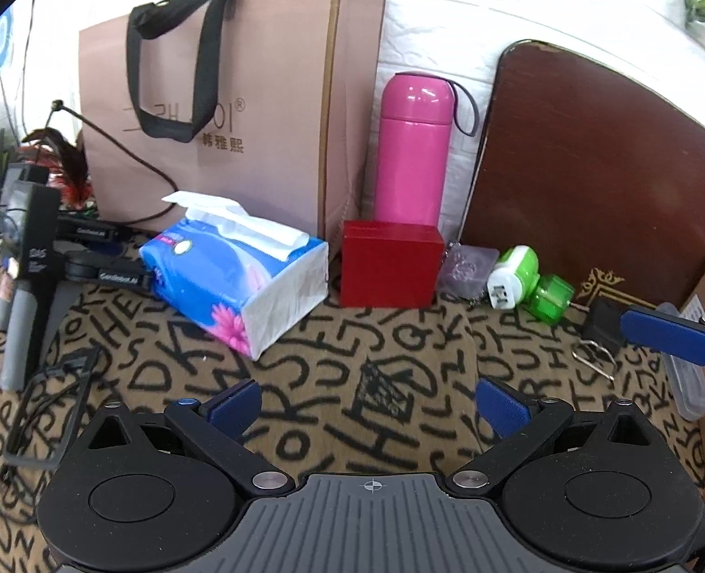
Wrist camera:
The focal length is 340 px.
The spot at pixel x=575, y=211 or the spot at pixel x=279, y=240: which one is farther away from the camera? The spot at pixel x=575, y=211
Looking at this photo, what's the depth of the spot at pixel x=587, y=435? Approx. 0.072 metres
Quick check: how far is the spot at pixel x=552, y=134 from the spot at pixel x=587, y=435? Approx. 0.282 metres
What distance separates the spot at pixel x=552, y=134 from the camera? Approx. 0.252 metres
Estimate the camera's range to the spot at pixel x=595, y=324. Approx. 0.269 metres
